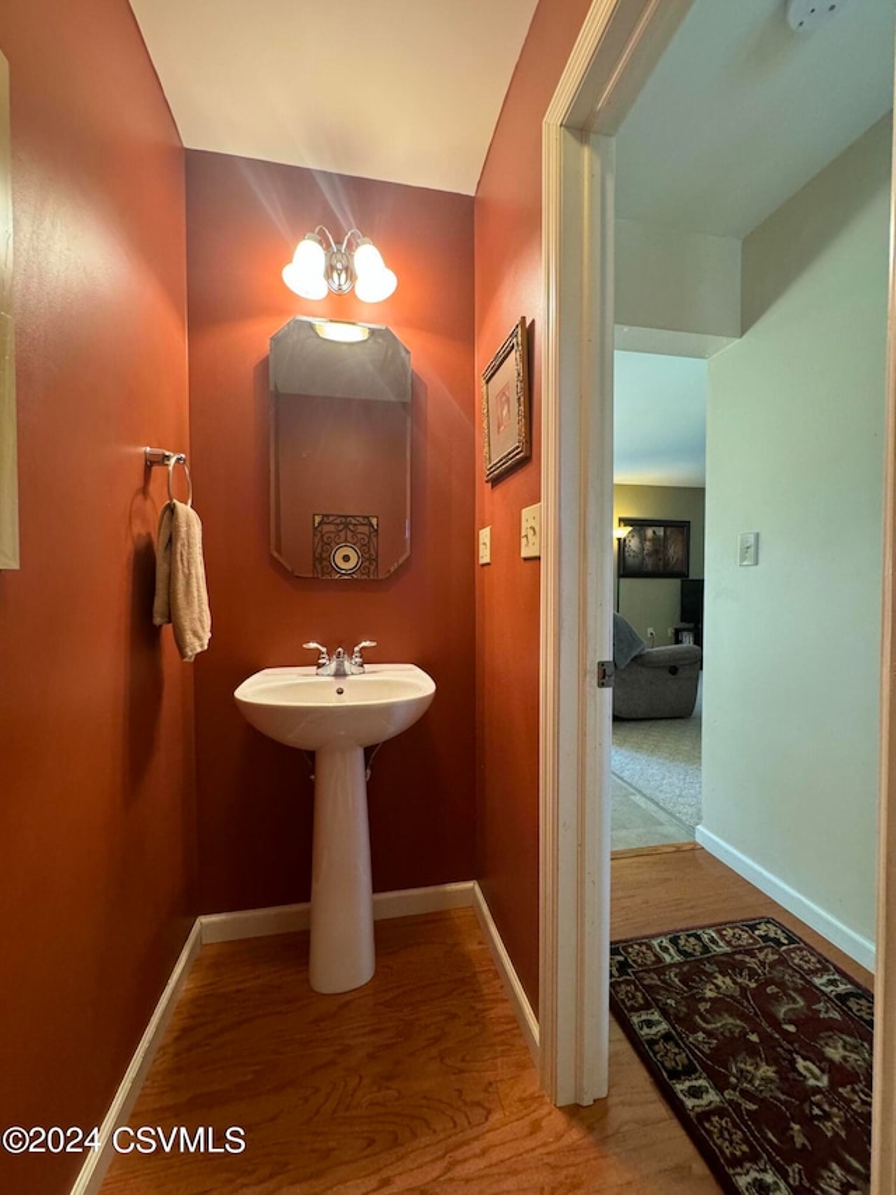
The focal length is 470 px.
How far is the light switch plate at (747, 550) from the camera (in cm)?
186.0
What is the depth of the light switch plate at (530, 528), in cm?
112.3
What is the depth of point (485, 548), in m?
1.522
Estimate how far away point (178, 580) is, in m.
1.167
